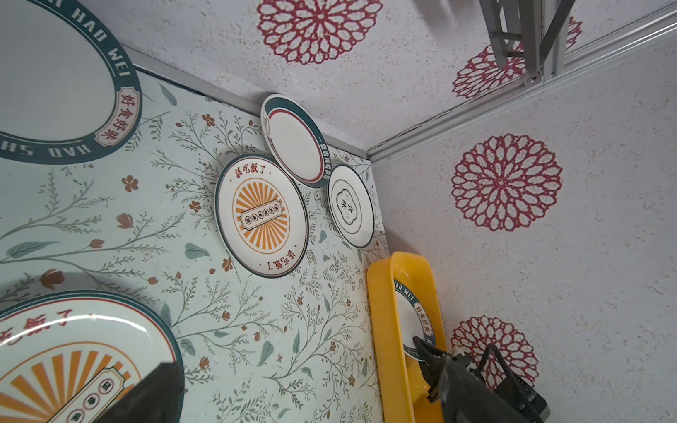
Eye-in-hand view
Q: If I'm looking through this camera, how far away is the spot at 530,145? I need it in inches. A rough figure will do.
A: About 26 in
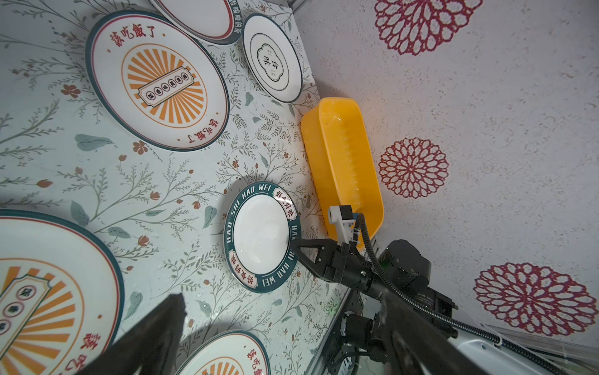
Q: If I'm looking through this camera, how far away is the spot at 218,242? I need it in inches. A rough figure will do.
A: About 13 in
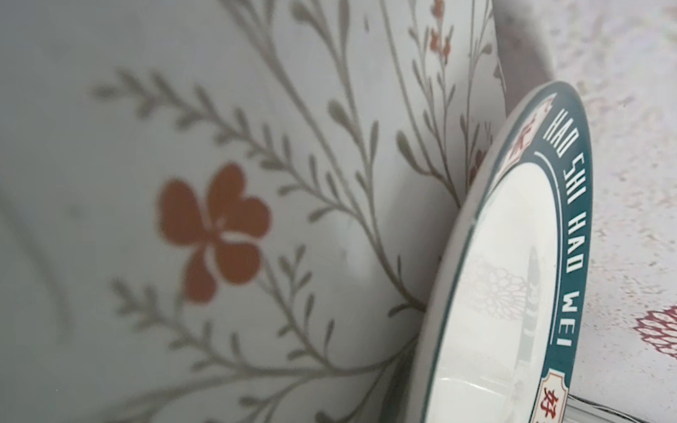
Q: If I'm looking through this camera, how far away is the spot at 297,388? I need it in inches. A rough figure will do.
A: About 3 in
